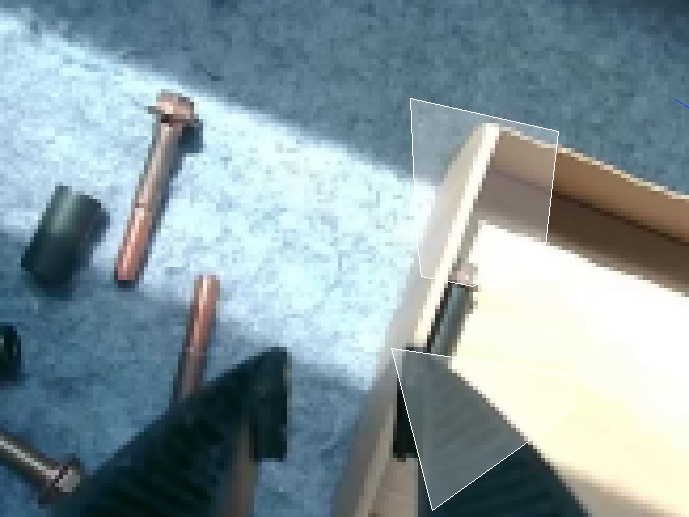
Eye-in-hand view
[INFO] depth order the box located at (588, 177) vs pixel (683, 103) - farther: pixel (683, 103)
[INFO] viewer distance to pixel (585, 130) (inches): 11.3
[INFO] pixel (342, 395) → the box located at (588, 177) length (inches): 4.9
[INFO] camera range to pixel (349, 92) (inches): 10.9
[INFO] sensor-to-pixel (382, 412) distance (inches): 9.0
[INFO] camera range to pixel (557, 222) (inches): 11.1
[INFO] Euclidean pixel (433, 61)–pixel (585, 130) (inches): 2.8
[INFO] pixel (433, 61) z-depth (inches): 11.1
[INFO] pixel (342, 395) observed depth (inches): 10.7
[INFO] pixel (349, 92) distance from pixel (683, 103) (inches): 5.7
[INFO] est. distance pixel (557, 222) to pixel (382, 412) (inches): 4.5
